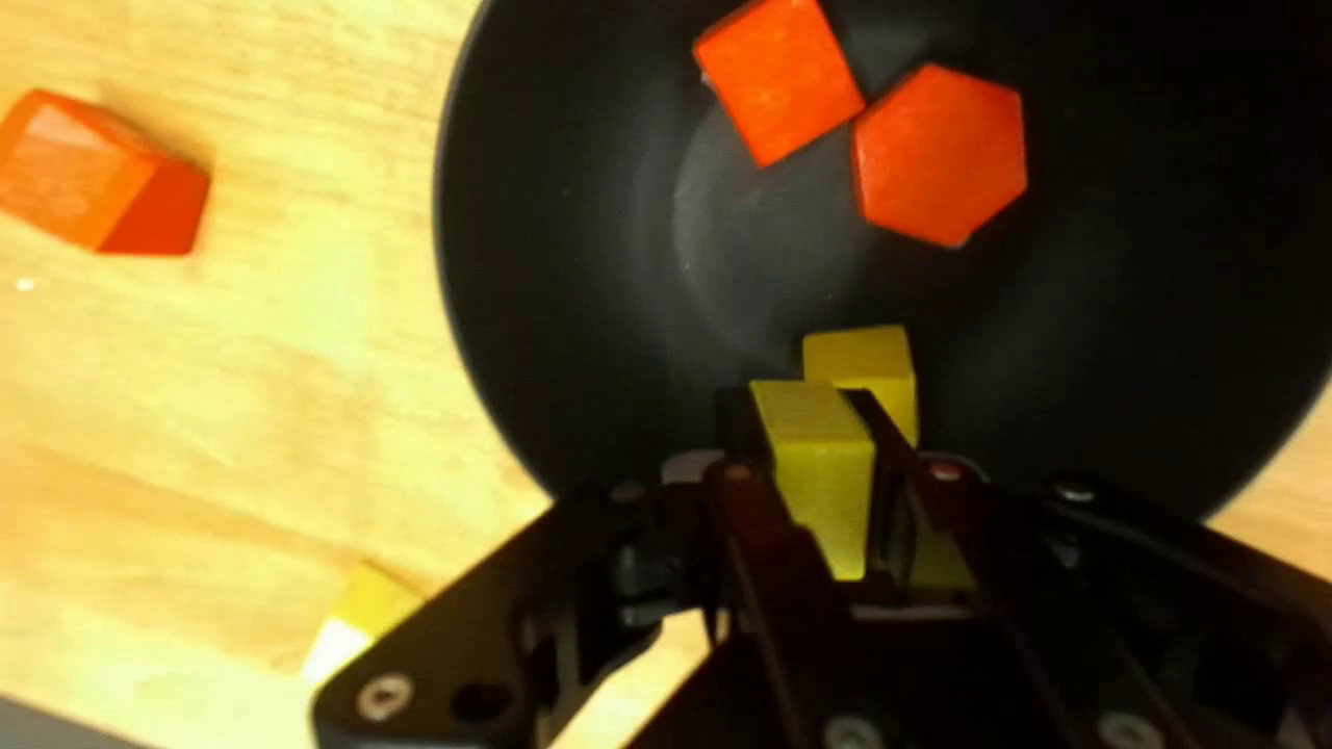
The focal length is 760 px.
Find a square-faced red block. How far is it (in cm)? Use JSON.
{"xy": [779, 82], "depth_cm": 17.1}
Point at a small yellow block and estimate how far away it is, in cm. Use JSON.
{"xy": [822, 493], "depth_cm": 13.8}
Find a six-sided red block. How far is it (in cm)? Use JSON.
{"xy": [943, 157], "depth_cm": 17.2}
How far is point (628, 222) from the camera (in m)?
0.198
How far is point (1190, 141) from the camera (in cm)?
15.4
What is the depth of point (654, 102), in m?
0.185
